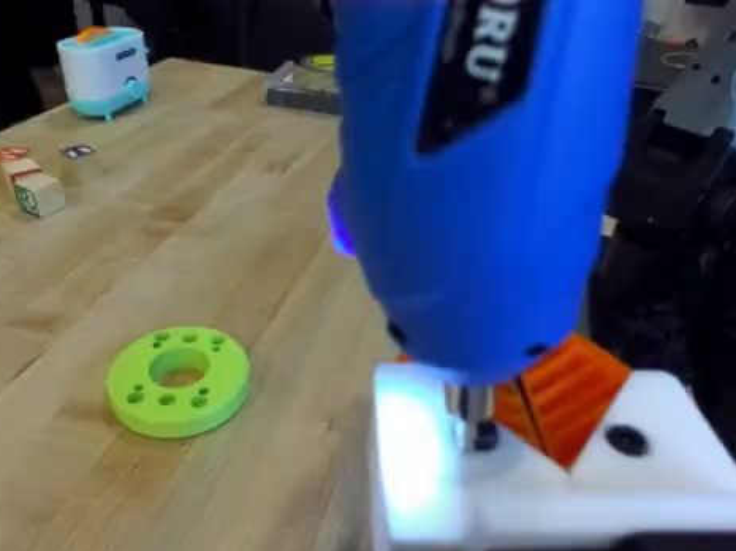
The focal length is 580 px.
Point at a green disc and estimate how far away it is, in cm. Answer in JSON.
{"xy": [160, 410], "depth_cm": 34.5}
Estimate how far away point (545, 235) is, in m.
0.083
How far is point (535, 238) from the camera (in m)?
0.082
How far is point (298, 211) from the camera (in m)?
0.599
